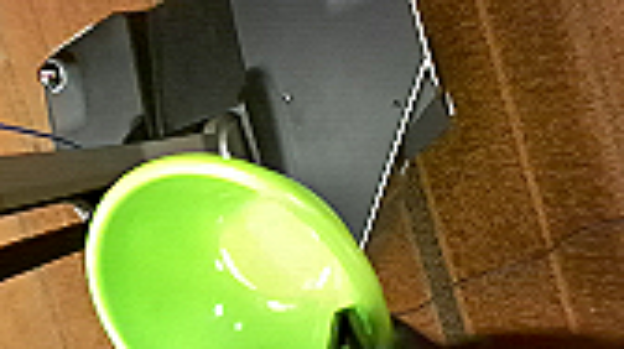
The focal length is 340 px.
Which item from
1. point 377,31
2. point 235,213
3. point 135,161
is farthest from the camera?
point 377,31

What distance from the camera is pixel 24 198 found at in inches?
9.32

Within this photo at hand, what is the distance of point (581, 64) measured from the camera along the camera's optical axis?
588mm

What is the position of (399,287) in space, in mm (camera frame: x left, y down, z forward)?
(-193, 249, 736)

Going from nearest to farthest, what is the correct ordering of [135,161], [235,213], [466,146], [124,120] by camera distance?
[235,213] → [135,161] → [124,120] → [466,146]

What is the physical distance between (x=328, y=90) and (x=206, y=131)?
0.18 m

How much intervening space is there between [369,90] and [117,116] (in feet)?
1.33

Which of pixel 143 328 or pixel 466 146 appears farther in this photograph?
pixel 466 146

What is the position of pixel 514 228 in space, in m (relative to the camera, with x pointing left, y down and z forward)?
(-0.396, 0.105, 0.653)

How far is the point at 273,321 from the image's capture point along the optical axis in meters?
0.16

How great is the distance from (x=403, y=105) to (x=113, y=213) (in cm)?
32.3

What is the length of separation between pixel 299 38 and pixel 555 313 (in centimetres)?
69.9

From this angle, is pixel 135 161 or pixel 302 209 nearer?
pixel 302 209

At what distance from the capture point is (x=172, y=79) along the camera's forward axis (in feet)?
1.67

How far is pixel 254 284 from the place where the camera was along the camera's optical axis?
164mm

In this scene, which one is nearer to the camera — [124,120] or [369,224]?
[369,224]

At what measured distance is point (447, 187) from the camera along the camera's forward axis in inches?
26.67

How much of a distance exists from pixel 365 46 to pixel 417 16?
0.06 metres

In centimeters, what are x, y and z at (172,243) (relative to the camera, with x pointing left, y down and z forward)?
(6.5, 3.2, 15.7)

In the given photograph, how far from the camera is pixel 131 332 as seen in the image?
0.14 meters

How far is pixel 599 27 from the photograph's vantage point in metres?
0.57

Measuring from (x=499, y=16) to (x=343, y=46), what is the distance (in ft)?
1.26

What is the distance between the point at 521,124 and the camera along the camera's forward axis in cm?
62.6
